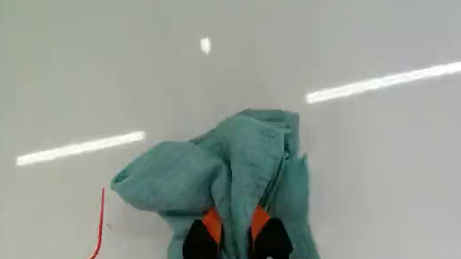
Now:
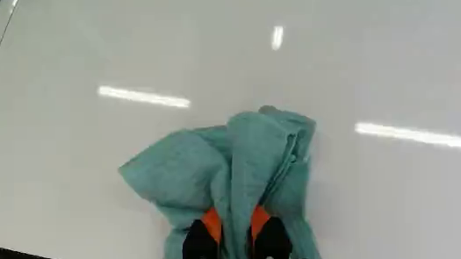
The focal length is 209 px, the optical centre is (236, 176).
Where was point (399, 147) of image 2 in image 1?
hidden
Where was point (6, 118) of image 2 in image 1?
out of view
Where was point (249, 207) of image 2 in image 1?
moved
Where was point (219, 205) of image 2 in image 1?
moved
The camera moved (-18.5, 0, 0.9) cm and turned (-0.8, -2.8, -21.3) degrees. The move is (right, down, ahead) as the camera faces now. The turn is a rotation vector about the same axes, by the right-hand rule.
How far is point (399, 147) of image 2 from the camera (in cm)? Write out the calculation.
Match in image 1: hidden, so can't triangulate
Depth by eye: about 19.0 cm
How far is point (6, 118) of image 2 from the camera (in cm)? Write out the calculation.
Match in image 1: out of view, so can't triangulate
Depth by eye: about 23.4 cm
